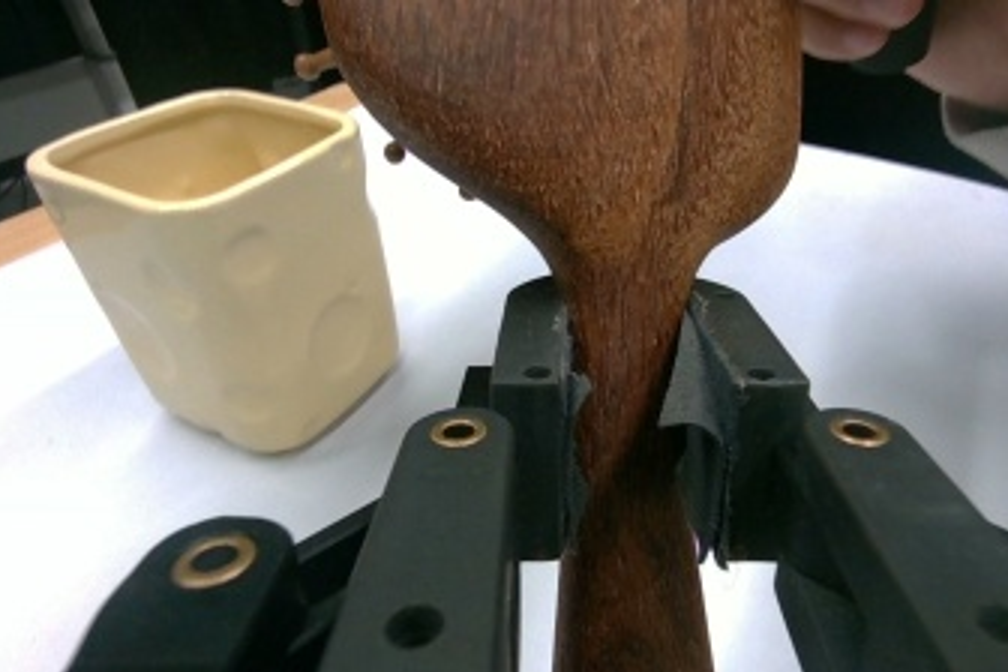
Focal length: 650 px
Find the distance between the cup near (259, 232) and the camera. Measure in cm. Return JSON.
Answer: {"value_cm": 19.8}
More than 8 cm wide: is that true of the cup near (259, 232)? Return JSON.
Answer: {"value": true}
